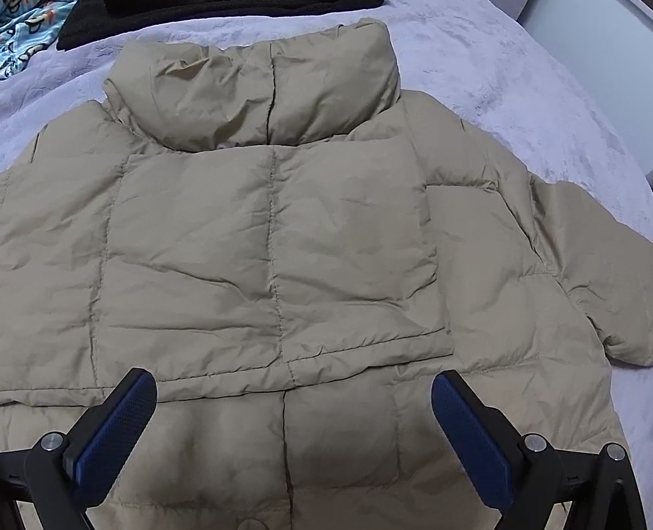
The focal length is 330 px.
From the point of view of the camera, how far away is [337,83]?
209mm

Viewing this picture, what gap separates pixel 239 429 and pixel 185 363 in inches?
1.62

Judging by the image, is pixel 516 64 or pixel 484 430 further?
pixel 516 64

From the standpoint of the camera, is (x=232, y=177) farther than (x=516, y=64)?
No

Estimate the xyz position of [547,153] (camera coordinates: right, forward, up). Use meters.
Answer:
(0.260, 0.308, 0.130)

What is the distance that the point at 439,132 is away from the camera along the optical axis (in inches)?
8.90

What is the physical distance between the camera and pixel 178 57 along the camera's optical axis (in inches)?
8.07

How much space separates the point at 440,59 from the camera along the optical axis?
0.35 meters

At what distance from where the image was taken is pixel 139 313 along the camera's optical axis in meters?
0.14

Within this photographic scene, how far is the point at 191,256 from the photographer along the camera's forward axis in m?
0.16

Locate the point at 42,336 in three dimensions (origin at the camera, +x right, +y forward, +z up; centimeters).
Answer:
(-15.3, 12.8, -3.8)

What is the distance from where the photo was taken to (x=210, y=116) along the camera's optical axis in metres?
0.20

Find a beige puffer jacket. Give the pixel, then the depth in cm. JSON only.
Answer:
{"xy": [268, 253], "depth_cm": 17.5}

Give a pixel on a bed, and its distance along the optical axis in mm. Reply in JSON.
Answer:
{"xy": [477, 60], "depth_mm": 370}

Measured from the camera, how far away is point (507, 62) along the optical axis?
0.39 meters

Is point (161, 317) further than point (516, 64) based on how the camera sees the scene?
No

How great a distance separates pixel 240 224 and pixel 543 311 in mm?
200

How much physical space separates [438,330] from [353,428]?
2.76 inches
